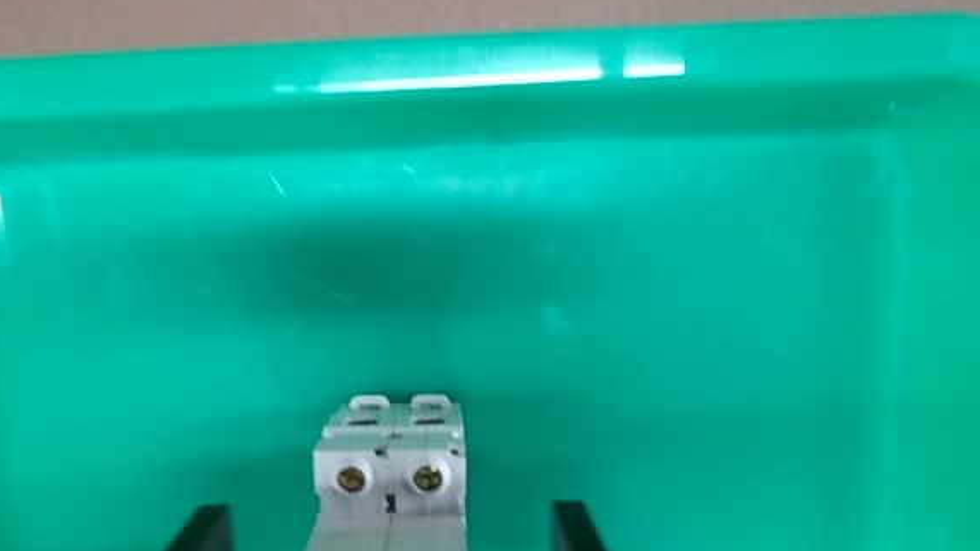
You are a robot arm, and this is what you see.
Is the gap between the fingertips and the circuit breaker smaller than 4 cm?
Yes.
